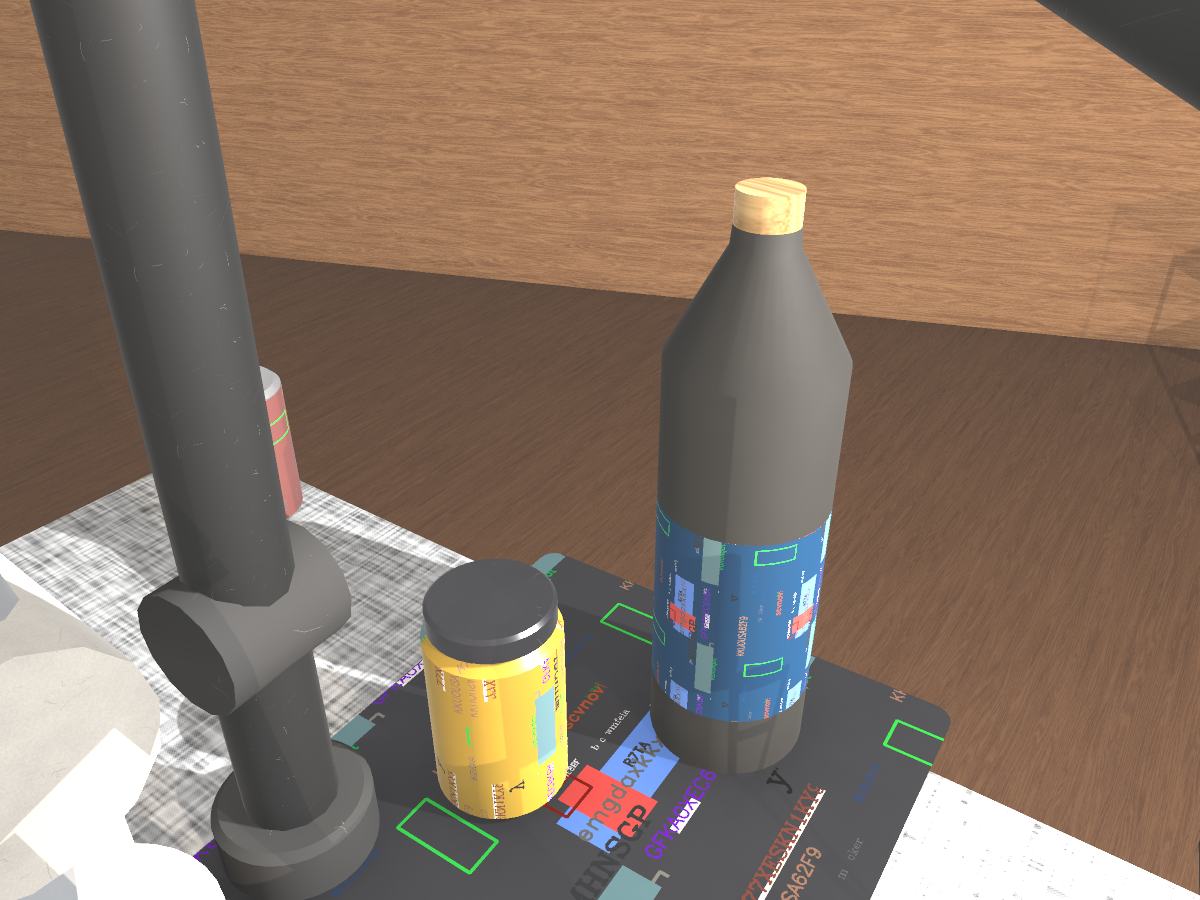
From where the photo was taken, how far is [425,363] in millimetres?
2509

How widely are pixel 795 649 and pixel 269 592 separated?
0.26m

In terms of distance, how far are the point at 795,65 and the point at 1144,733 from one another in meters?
1.78

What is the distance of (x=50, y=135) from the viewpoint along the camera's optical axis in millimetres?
3203

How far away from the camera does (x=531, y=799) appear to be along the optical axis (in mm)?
501

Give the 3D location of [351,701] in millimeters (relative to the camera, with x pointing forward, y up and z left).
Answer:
(581, -151, 149)

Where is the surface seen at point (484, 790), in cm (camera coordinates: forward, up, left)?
(49.1, -17.2, 5.8)

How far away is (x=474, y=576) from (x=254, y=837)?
0.16 meters

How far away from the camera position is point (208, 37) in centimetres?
288.1

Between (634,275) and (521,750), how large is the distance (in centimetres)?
250.9

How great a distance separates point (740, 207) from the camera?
0.41 m

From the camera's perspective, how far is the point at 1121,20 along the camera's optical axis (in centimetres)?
16.3

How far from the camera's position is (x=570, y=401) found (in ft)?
7.63

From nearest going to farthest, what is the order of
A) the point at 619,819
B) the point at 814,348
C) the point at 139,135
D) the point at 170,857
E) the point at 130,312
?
1. the point at 139,135
2. the point at 130,312
3. the point at 814,348
4. the point at 170,857
5. the point at 619,819

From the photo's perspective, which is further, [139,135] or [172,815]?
[172,815]

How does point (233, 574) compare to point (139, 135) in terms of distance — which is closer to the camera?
point (139, 135)

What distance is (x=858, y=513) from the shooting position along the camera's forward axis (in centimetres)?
191.9
